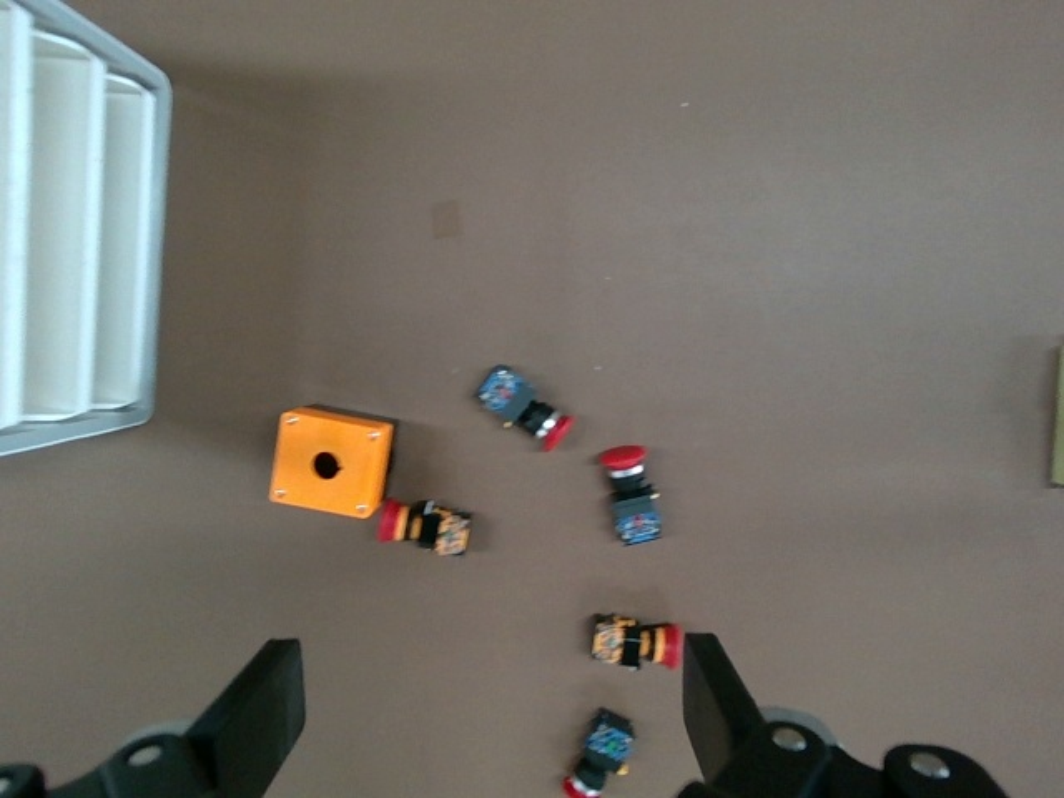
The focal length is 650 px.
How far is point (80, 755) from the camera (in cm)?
58.8
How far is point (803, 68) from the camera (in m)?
0.518
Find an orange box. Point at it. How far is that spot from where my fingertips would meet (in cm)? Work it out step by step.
Where the fingertips would meet: at (496, 649), depth ≈ 16.4 cm
Orange box: at (334, 453), depth ≈ 49.3 cm
Ahead = object depth - fingertip depth = 49.3 - 16.4 = 32.9 cm
Right of the fingertips ≈ -14.5 cm
Down from the fingertips ≈ -2.6 cm
Distance = √(ahead² + right² + down²) = √(32.9² + (-14.5)² + (-2.6)²) = 36.0 cm
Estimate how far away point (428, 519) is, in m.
0.537
